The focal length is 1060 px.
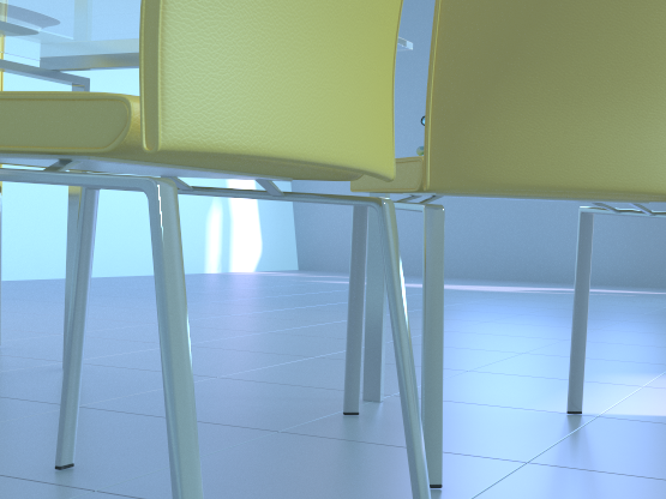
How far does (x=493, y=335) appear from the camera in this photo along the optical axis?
2939mm

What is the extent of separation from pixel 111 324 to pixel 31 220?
2.18m

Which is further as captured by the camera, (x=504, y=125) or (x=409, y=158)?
(x=409, y=158)

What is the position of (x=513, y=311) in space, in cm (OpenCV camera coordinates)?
(66, 22, 386)

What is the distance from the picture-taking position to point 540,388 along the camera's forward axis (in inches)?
77.1

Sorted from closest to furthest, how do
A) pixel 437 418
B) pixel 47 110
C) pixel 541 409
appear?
pixel 47 110 → pixel 437 418 → pixel 541 409

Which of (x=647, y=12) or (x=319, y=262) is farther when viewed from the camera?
(x=319, y=262)

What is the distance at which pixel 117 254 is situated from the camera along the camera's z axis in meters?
5.46

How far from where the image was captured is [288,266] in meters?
6.88

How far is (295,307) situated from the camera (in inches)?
147

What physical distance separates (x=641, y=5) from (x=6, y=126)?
2.52 ft

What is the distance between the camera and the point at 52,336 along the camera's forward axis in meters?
2.60

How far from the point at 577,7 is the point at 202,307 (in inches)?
101

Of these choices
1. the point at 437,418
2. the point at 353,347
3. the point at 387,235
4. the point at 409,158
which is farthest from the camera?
the point at 353,347

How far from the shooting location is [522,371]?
2189 millimetres

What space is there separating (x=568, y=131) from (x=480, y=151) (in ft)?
0.35

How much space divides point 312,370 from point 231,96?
1410mm

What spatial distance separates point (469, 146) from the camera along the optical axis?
1.21 metres

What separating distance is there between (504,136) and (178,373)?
2.06 feet

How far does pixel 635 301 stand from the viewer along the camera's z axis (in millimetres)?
4648

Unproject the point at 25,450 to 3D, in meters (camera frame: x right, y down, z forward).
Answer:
(-0.37, 0.25, 1.32)

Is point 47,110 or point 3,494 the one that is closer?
point 47,110

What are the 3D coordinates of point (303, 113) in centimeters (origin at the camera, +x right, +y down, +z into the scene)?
(-2, -11, 83)
